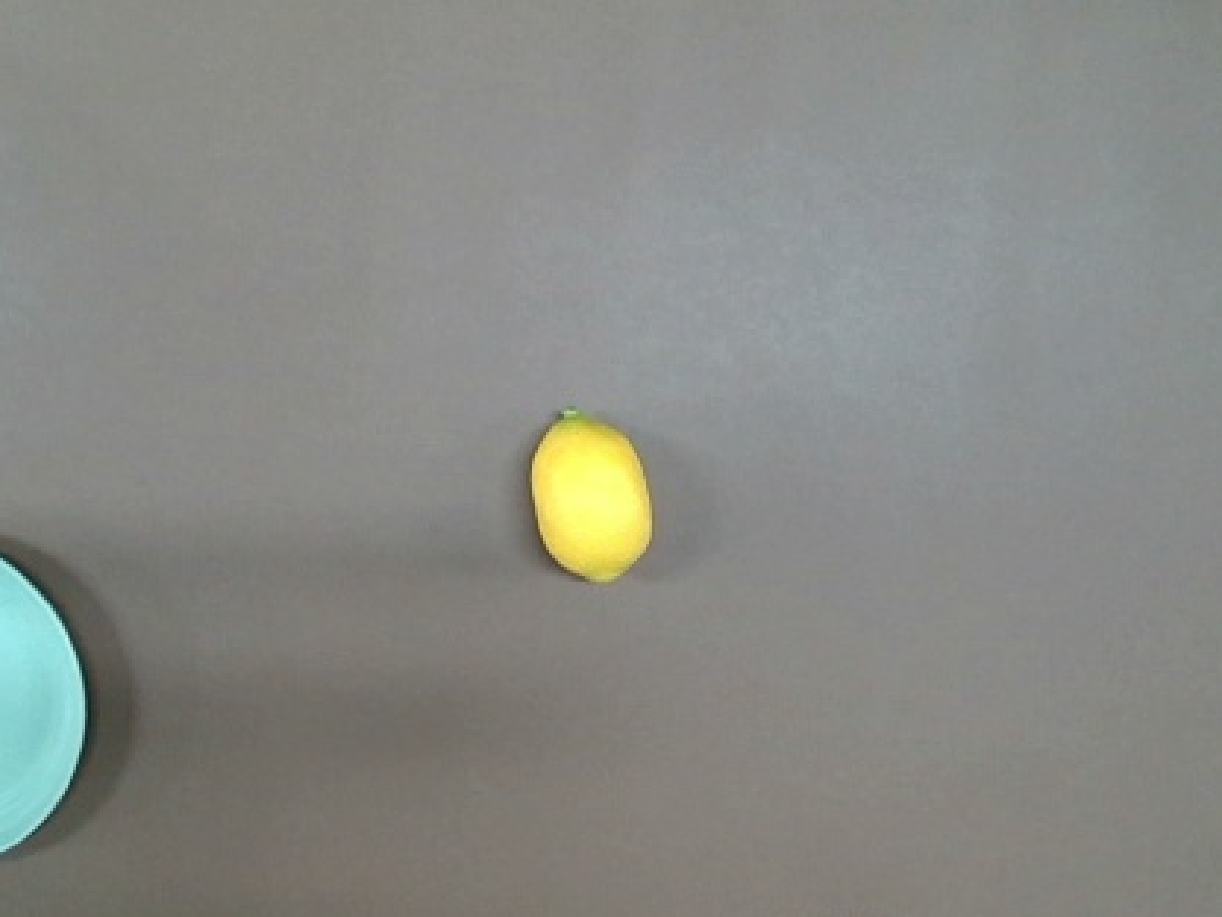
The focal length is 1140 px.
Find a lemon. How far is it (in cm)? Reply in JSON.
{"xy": [588, 468], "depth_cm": 58.1}
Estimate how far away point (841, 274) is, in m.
0.62
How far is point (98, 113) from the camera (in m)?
0.62
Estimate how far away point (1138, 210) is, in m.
0.61
